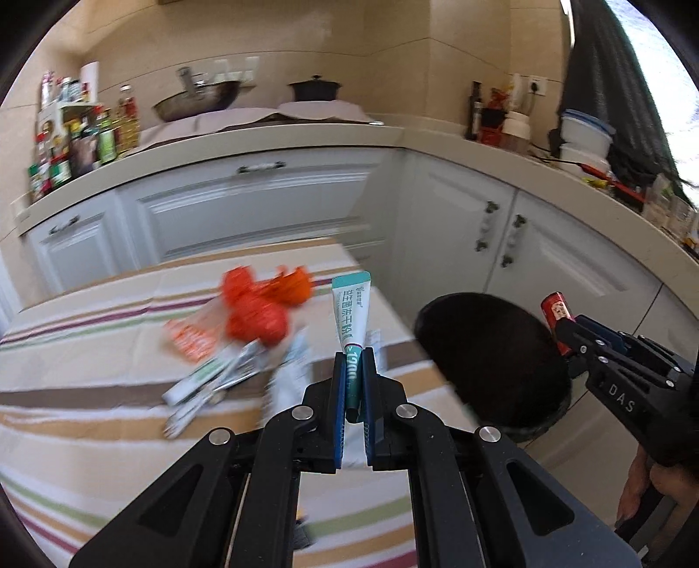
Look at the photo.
Let me check the distance from the spot at pixel (x=144, y=363) to the spot at pixel (x=476, y=377). Give it in mm. Return JSON. -> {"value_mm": 524}
If you measured from the camera, how much farther would the spot at pixel (x=581, y=260) be than the spot at pixel (x=387, y=396) (mm)? Return JSON. -> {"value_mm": 250}
What's the distance to the spot at pixel (x=144, y=363) from the camera position (mm)? Return JSON. -> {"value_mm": 205}
How far is the spot at pixel (x=427, y=374) from me, looking through this camera (mm)? Return JSON. -> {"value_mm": 227}
How far back from the lens is the spot at pixel (x=473, y=220) (mm)? Return JSON. -> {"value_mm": 561}
The spot at pixel (x=476, y=377): less than 370 mm from camera? Return JSON. -> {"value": false}
How far is the spot at pixel (x=198, y=332) from the spot at pixel (x=427, y=374) (mm)? Return JSON. -> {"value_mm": 221}
For the log: distance between the spot at pixel (x=387, y=396) and the spot at pixel (x=581, y=260) (mm)? Return JSON. -> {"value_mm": 469}
